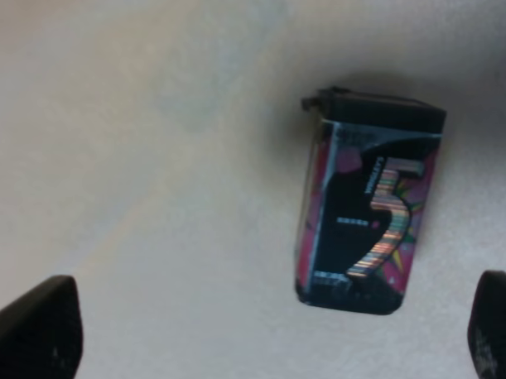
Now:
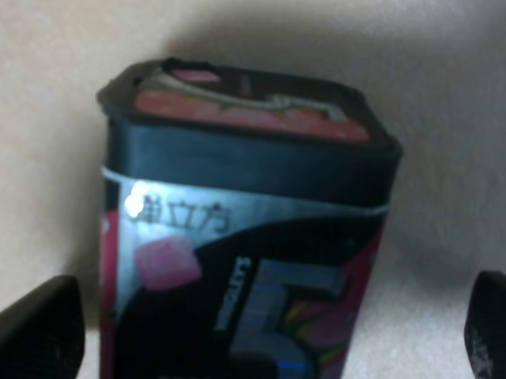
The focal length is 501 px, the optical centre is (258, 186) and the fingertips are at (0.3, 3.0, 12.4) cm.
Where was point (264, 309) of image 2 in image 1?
[387, 183]
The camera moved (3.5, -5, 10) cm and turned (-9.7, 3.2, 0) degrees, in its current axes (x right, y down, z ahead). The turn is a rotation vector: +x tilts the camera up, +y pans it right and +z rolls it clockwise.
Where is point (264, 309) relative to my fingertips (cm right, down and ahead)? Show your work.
In image 1: (387, 183)
Lens distortion: small
Corrected for the turn = (387, 183) rotated by (9.7, -3.2, 0) degrees = (359, 98)
Parallax in y = 98 - 309 = -211 px
Pixels from centre = 98 - 186 = -88 px
Depth = (focal length * move down - pixels from centre * move ahead) / parallax = (501 * (-5) - (-88) * 10) / (-211) = (-2505 - (-880)) / (-211) = -1625 / (-211) = 7.7 cm
Right of the camera = (x - centre x) * depth / focal length = (264 - 258) * 7.7 / 501 = 0.1 cm
Down from the camera = (y - centre y) * depth / focal length = (309 - 186) * 7.7 / 501 = 1.9 cm
From the fingertips = (right, down, depth) - fingertips = (0.1, 1.9, 7.7) - (0.3, 3.0, 12.4) = (-0.2, -1.1, -4.7) cm
Between the fingers? no
